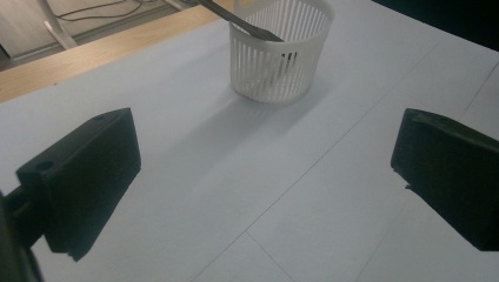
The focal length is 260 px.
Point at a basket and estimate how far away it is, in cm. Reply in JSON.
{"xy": [272, 66], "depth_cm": 27.4}
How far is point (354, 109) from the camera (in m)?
0.335
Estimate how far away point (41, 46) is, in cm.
143.0
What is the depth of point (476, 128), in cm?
33.2
